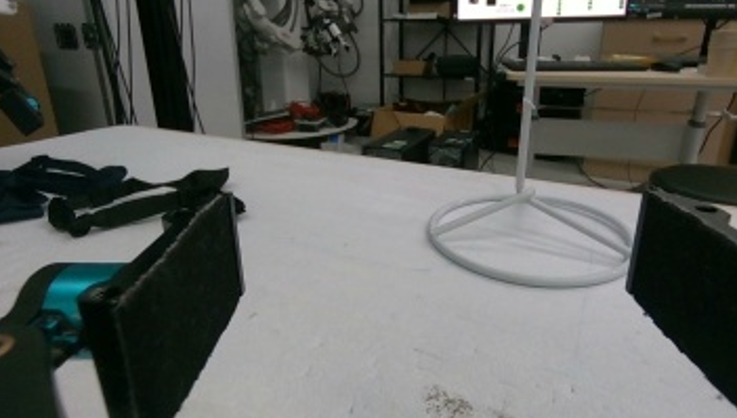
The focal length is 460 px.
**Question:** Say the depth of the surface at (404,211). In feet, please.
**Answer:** Approx. 1.2 ft.

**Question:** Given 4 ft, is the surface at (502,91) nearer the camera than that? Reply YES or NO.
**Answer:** NO.

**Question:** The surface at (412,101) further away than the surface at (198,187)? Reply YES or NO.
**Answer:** YES.

